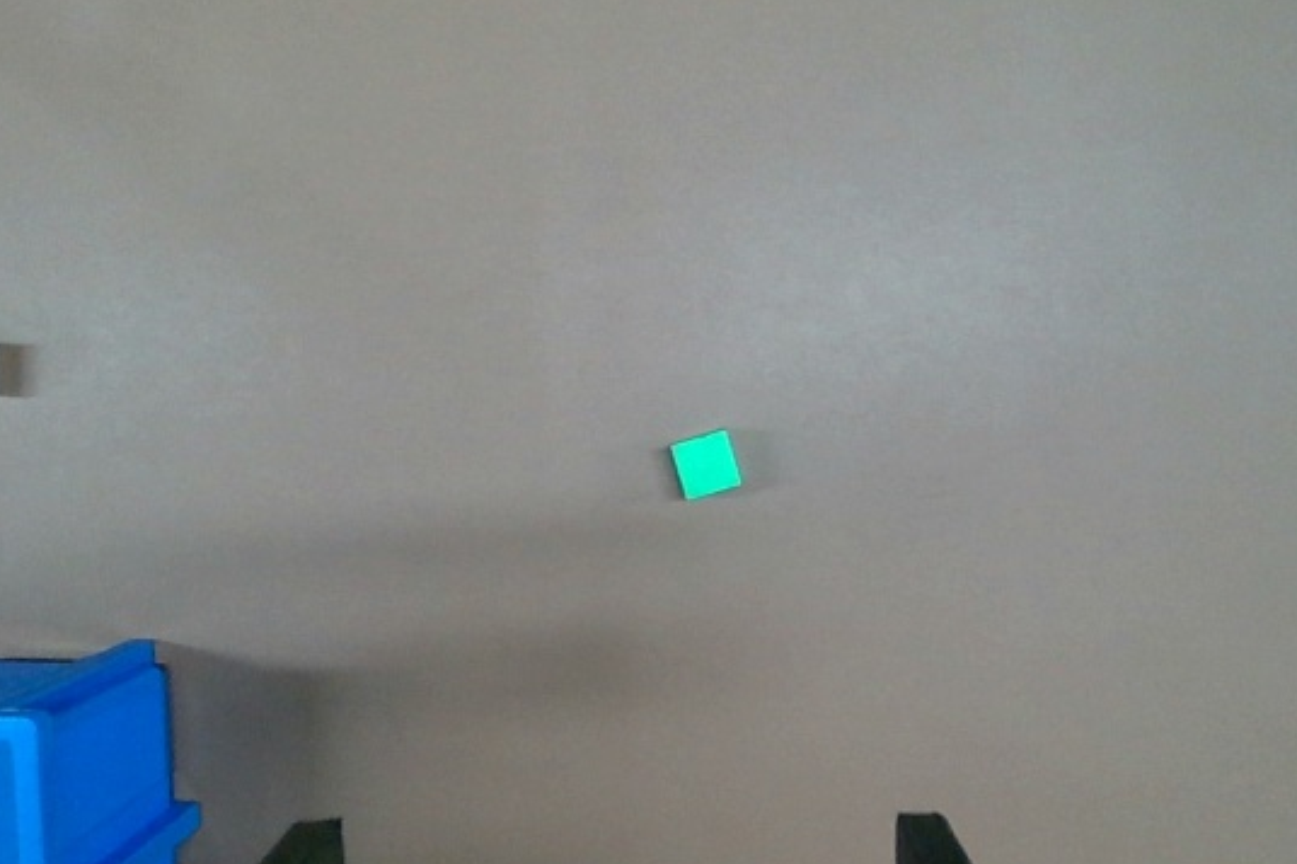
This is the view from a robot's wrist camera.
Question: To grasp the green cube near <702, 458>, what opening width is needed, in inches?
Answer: 1.5

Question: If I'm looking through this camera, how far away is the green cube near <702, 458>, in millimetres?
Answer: 575

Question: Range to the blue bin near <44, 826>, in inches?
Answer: 19.5

